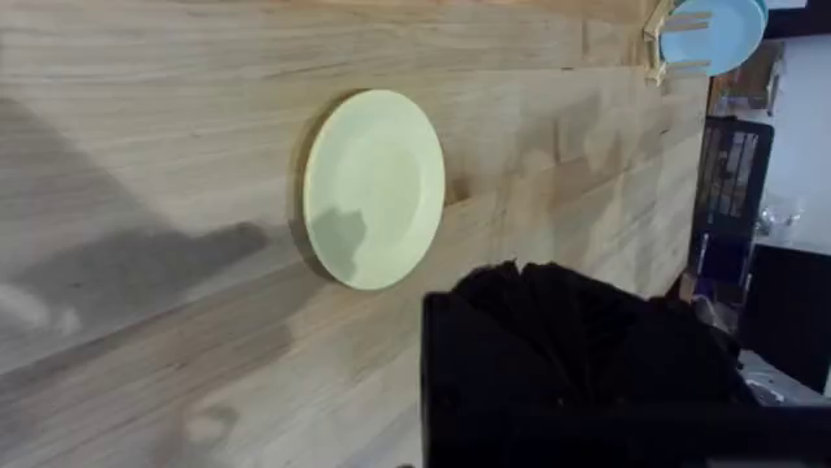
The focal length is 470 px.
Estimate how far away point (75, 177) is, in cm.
16.6
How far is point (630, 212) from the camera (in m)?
0.698
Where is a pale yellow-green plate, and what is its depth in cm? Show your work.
Location: (373, 183)
Edge pixels: (364, 289), (383, 90)
Size in the image = √((383 − 364)² + (289 − 90)²) = 200 px
Actual size ≈ 11.5 cm
Depth = focal length × actual size ÷ size in the image = 470 × 11.5 ÷ 200 = 27.0 cm
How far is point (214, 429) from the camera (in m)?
0.223
